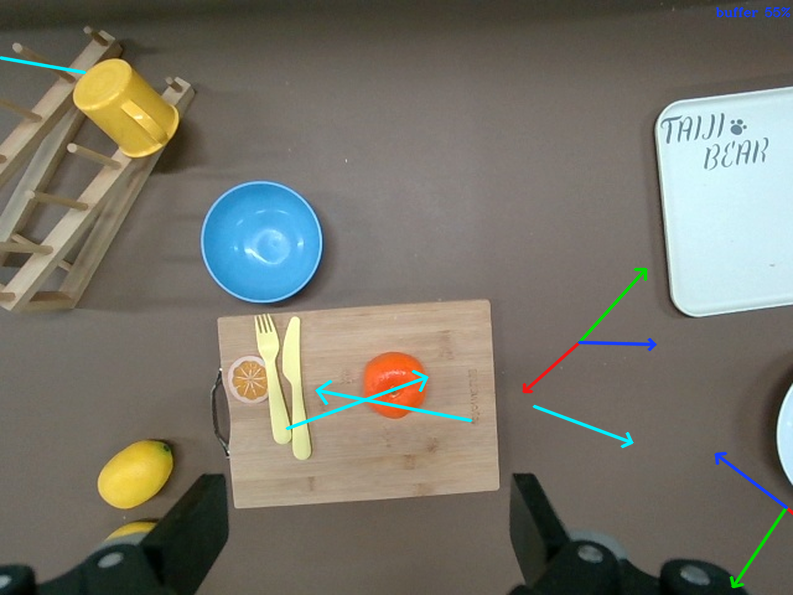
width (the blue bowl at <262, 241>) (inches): 5.3
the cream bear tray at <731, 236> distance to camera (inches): 23.4
